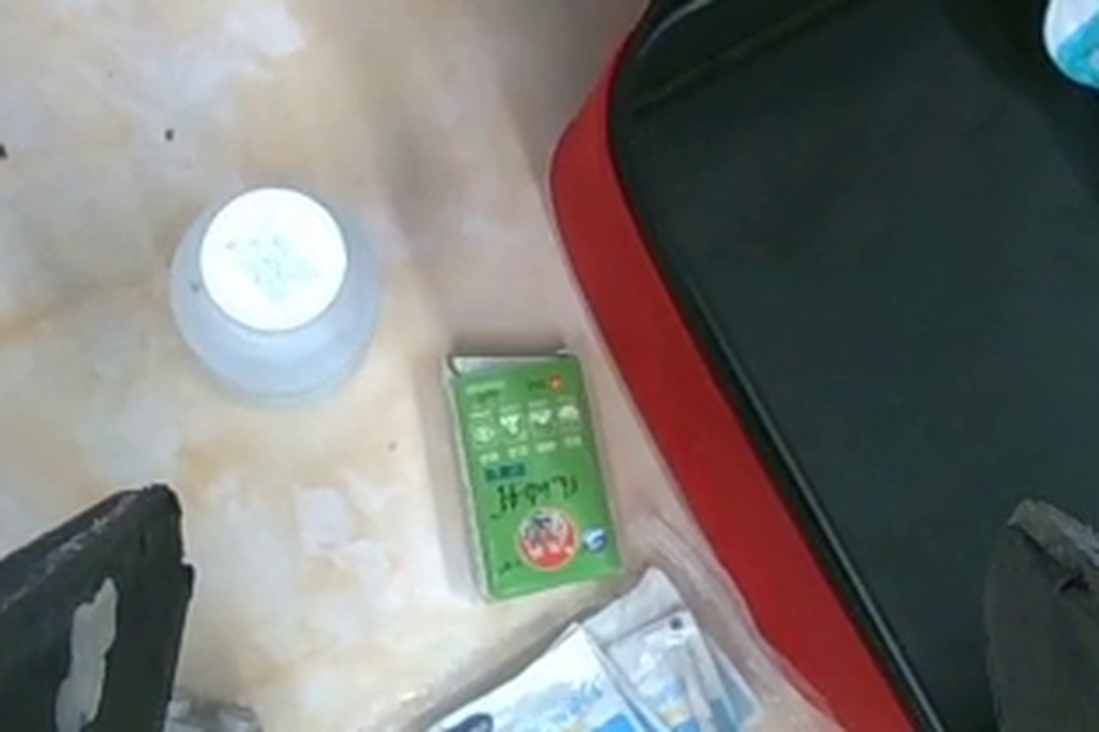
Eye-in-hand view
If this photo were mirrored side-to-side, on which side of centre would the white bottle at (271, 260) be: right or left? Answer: Right.
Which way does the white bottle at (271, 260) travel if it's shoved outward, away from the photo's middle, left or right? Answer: Left.
